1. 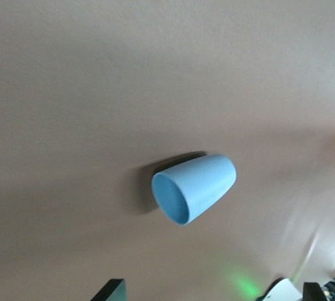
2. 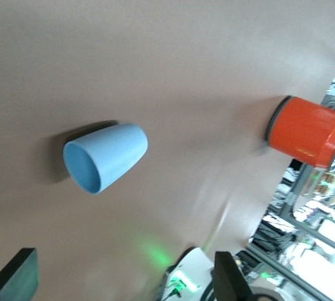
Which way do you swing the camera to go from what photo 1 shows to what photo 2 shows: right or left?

right

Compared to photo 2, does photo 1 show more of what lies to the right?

no

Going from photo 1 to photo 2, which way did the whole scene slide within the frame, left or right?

left

